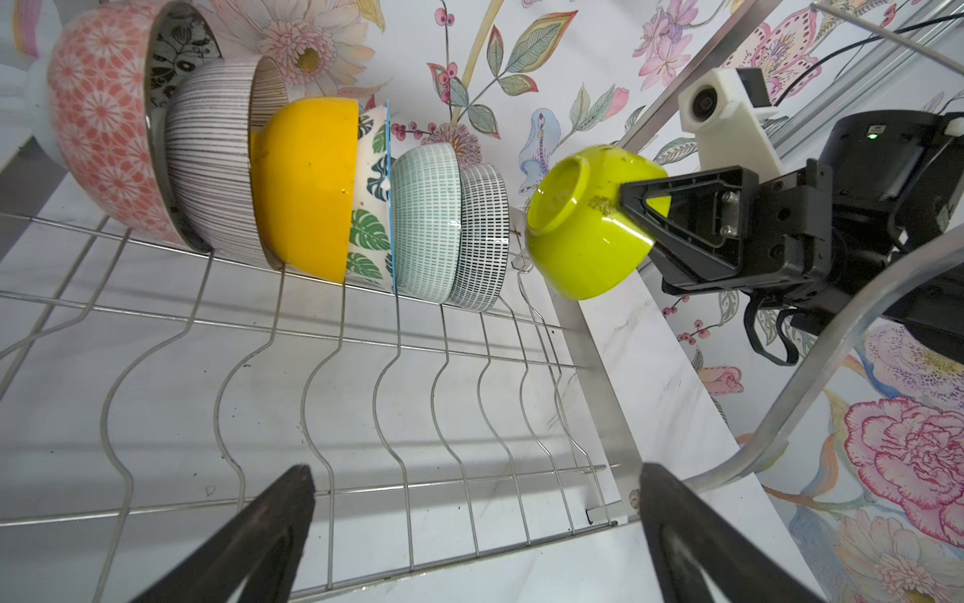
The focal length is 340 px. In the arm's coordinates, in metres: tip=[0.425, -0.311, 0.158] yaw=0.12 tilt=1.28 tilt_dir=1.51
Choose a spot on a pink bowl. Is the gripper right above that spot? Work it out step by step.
Pink bowl: pixel (128, 48)
Spot straight below the gripper: (341, 558)
Gap right in the image ~ -0.155 m
Gap up in the image ~ 0.132 m
Image right, in the arm's axes = (cos(yaw), sin(yaw)) = (cos(0.12), sin(0.12)) = (0.993, 0.120)
Image up, in the arm's axes = (-sin(yaw), cos(yaw)) = (-0.120, 0.993)
Move = gap right * image right + gap up * image up = -0.155 * (0.993, 0.120) + 0.132 * (-0.120, 0.993) = (-0.170, 0.112) m
New position = tip + move = (0.425, -0.311) + (-0.170, 0.112) = (0.255, -0.199) m
Distance to move = sqrt((-0.170)**2 + 0.112**2) = 0.204 m
Lined up (within 0.02 m)? 0.204 >= 0.02, so no
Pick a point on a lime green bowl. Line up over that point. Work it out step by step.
Lime green bowl: pixel (587, 243)
Spot straight below the gripper: (341, 558)
Gap right in the image ~ 0.077 m
Gap up in the image ~ 0.142 m
Image right, in the arm's axes = (cos(yaw), sin(yaw)) = (cos(0.12), sin(0.12)) = (0.993, 0.120)
Image up, in the arm's axes = (-sin(yaw), cos(yaw)) = (-0.120, 0.993)
Move = gap right * image right + gap up * image up = 0.077 * (0.993, 0.120) + 0.142 * (-0.120, 0.993) = (0.059, 0.150) m
New position = tip + move = (0.425, -0.311) + (0.059, 0.150) = (0.484, -0.161) m
Distance to move = sqrt(0.059**2 + 0.150**2) = 0.161 m
Already lined up (within 0.02 m)? 0.161 >= 0.02, so no
